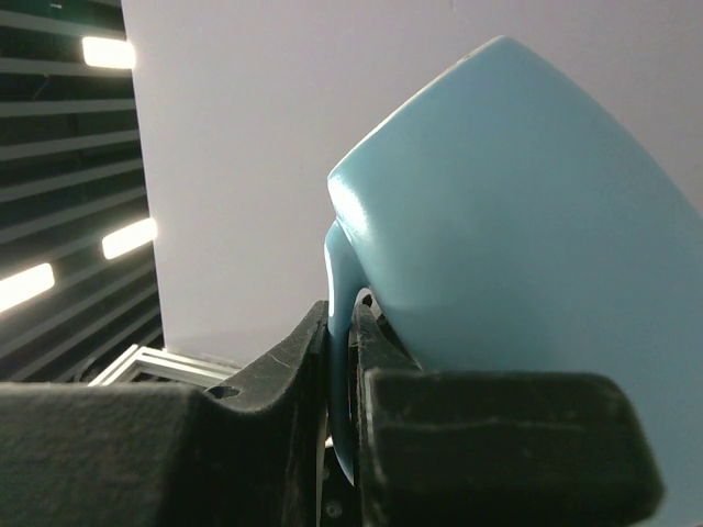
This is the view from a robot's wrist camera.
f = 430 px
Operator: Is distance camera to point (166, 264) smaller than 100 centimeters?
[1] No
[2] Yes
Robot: 2
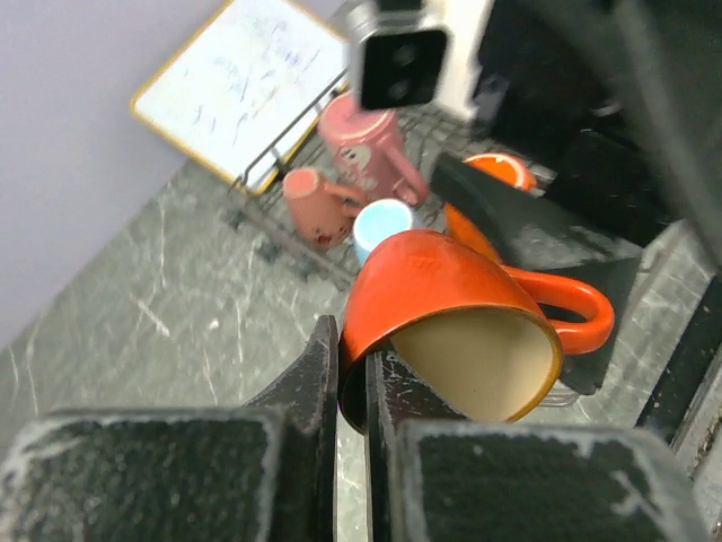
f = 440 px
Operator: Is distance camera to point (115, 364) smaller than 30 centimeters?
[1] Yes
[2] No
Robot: 2
